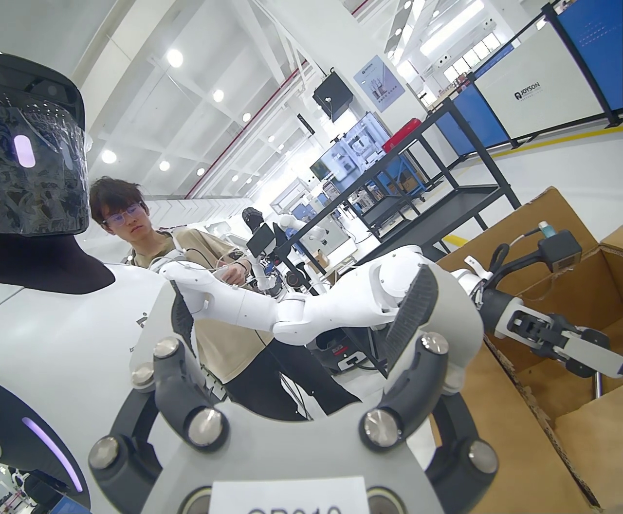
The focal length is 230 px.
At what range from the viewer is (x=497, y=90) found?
2354 millimetres

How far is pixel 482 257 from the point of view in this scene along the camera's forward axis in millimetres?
394

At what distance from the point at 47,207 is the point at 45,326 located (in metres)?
0.146

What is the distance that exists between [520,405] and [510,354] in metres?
0.206

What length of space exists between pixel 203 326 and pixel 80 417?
26.24 inches

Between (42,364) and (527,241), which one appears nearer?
(42,364)

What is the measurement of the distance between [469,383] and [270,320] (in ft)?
1.268

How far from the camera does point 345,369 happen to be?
176.7 centimetres

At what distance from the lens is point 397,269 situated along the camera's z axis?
36.5 centimetres

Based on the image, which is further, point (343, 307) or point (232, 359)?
point (232, 359)

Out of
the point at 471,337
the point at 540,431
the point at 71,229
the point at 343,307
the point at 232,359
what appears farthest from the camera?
the point at 232,359

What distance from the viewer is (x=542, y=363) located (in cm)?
40.3

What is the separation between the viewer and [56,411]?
0.241 meters

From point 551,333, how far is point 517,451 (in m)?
0.134

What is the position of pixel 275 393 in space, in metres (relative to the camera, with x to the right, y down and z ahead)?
(-0.096, 0.522, 0.958)

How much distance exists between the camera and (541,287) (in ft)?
1.213

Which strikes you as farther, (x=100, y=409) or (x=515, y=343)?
(x=515, y=343)

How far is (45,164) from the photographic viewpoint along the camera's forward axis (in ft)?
0.869

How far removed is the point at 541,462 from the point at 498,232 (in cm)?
31.4

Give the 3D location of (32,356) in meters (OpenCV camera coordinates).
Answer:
(-0.287, 0.099, 0.242)

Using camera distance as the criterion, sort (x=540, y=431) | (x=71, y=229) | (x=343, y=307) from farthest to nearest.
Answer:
(x=343, y=307), (x=71, y=229), (x=540, y=431)

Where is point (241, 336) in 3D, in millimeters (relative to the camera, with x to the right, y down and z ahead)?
(-221, 281, 903)

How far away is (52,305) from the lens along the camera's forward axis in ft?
0.912
